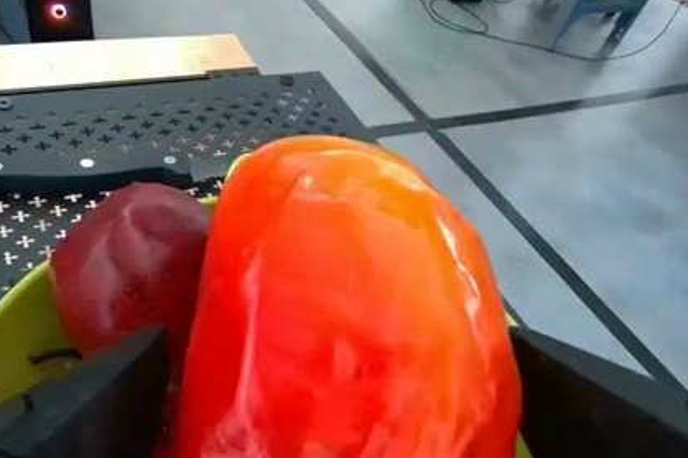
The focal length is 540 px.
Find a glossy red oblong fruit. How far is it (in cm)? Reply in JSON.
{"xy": [341, 376], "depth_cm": 7.3}
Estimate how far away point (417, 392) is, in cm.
7.2
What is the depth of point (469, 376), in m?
0.07
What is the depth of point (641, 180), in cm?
220.2
